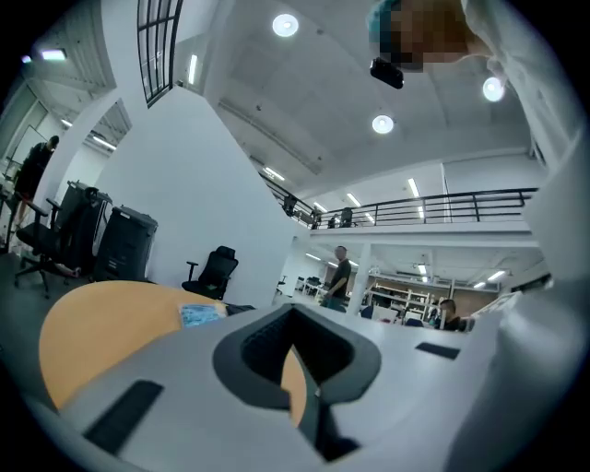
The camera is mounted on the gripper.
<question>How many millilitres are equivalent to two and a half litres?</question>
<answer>2,500 millilitres</answer>
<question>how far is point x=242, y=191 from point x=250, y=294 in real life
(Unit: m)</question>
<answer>Around 1.92 m, point to point.</answer>
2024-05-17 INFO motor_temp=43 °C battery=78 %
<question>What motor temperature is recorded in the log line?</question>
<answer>43 °C</answer>
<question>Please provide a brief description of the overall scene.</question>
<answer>The image shows a spacious indoor workspace with white walls and an upper level, viewed through a wide-angle lens. A dark gripper is in the foreground beside a wooden-coloured table, with black office chairs beyond it. Several people are present around the room.</answer>
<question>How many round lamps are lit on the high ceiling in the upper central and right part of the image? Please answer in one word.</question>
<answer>Three</answer>
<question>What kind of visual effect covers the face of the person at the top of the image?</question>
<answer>A pixelated mosaic</answer>
